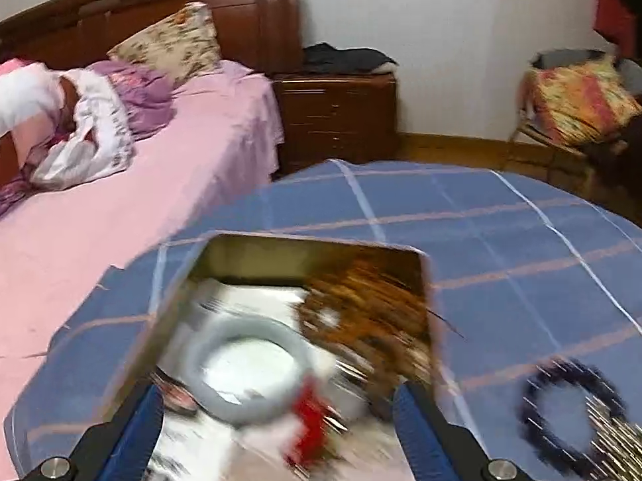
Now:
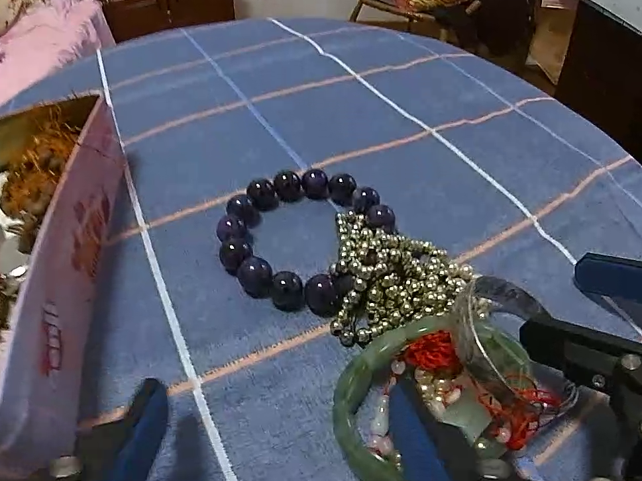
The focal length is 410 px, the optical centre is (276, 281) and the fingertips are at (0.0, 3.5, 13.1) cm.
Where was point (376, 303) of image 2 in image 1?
[625, 476]
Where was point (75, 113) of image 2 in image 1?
[394, 264]
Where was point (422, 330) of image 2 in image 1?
out of view
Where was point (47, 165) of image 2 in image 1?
[382, 315]
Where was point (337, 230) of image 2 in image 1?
[591, 414]
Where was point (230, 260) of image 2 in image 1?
[530, 433]
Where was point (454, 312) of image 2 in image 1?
out of view
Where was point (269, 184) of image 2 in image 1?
[550, 372]
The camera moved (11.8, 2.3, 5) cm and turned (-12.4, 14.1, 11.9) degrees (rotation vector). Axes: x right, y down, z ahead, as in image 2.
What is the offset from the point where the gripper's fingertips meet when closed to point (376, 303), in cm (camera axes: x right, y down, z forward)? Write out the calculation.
In image 1: (625, 476)
Lens distortion: too large to triangulate
Depth ≈ 14.8 cm
Right of the camera = (x − centre x) × depth / focal length = (376 − 276) × 14.8 / 410 = 3.6 cm
Down from the camera = (y − centre y) × depth / focal length = (303 − 281) × 14.8 / 410 = 0.8 cm
Offset = (right, down, depth) − fingertips = (3.6, 0.8, 14.8) − (0.0, 3.5, 13.1) = (3.6, -2.7, 1.7) cm
Between the fingers? no
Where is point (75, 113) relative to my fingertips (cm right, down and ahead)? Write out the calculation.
In image 1: (394, 264)
Lens distortion: too large to triangulate
Depth ≈ 20.4 cm
Right of the camera ≈ -11.8 cm
Down from the camera ≈ -9.8 cm
Offset = (right, down, depth) − fingertips = (-11.8, -9.8, 20.4) − (0.0, 3.5, 13.1) = (-11.8, -13.3, 7.3) cm
Between the fingers? no
